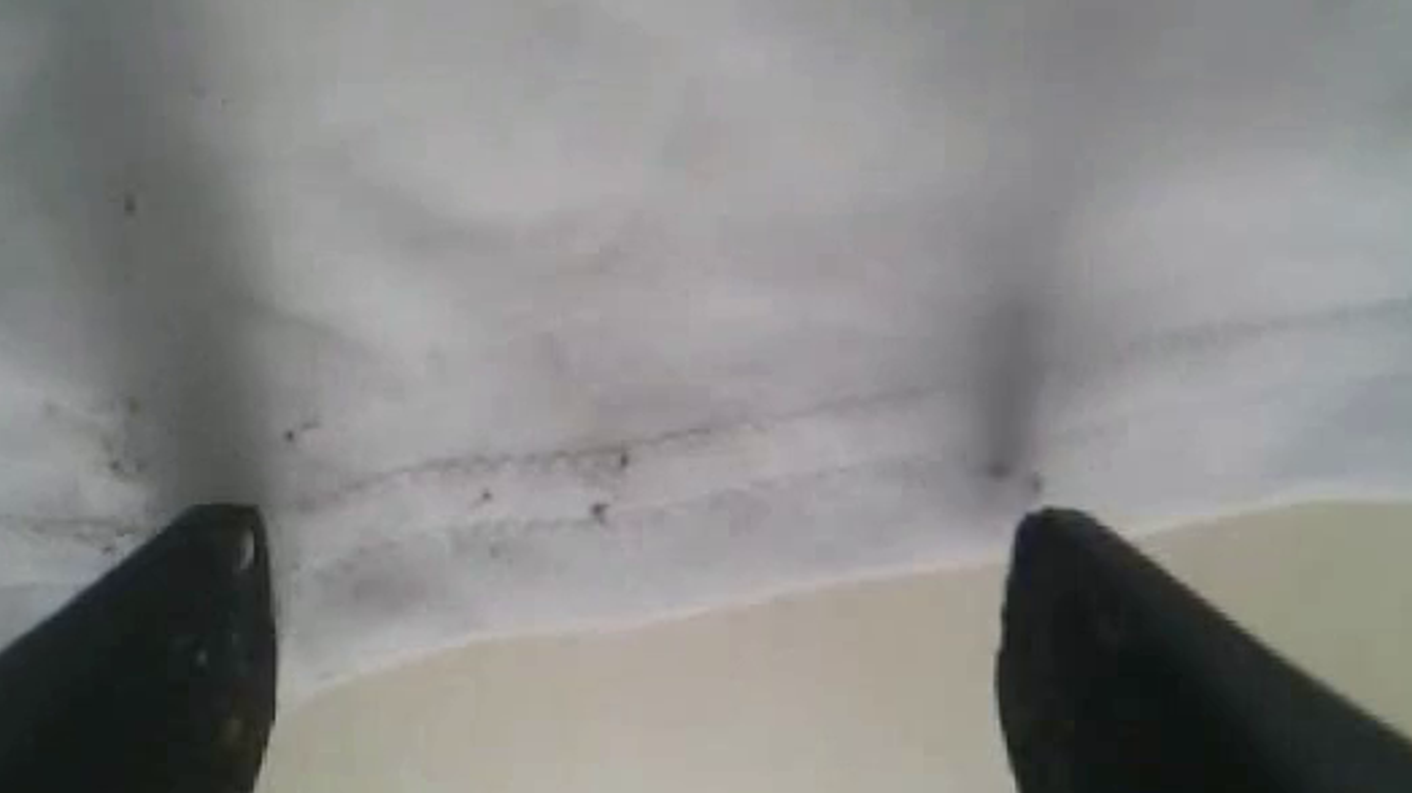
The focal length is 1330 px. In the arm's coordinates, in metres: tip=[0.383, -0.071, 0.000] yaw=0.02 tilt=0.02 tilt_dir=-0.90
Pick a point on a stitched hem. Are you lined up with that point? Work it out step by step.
Stitched hem: at (592, 505)
Where the gripper would land: (629, 474)
Offset right in the image ≈ -0.004 m
Offset up in the image ≈ -0.004 m
Image right, in the arm's axes = (cos(yaw), sin(yaw)) = (cos(0.02), sin(0.02)) = (1.000, 0.020)
Image up, in the arm's axes = (-sin(yaw), cos(yaw)) = (-0.020, 1.000)
Move = offset right × image right + offset up × image up = -0.004 × (1.000, 0.020) + (-0.004) × (-0.020, 1.000) = (-0.004, -0.004) m
New position = tip + move = (0.383, -0.071) + (-0.004, -0.004) = (0.379, -0.075) m
Length of the move = √((-0.004)² + (-0.004)²) = 0.006 m
Lined up (within 0.02 m)? 0.006 < 0.02, so yes
